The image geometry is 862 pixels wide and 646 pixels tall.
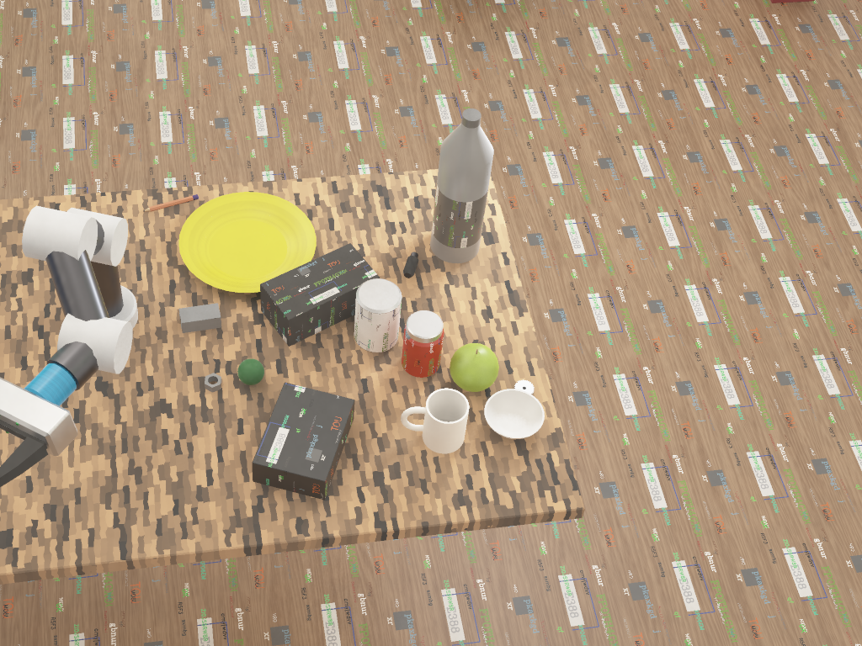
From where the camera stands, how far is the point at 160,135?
358.9 cm

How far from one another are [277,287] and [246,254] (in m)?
0.16

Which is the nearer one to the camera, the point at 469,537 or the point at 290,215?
the point at 290,215

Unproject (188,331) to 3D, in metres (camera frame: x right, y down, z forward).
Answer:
(-0.402, 0.015, 2.288)

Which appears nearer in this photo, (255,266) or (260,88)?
(255,266)

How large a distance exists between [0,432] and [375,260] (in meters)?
0.69

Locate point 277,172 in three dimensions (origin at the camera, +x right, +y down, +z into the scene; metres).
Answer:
(-0.393, -0.384, 3.534)

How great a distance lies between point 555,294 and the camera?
334.5cm

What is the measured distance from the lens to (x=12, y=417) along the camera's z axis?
6.096ft

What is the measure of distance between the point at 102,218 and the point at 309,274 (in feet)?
1.18

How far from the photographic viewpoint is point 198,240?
2404mm

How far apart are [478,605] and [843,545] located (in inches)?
31.80

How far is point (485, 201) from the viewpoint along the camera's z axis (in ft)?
7.69

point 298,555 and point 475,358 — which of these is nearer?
point 475,358

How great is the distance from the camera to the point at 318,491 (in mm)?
2091

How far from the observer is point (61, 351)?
1.93 metres

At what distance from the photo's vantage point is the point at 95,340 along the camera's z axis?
1.93m
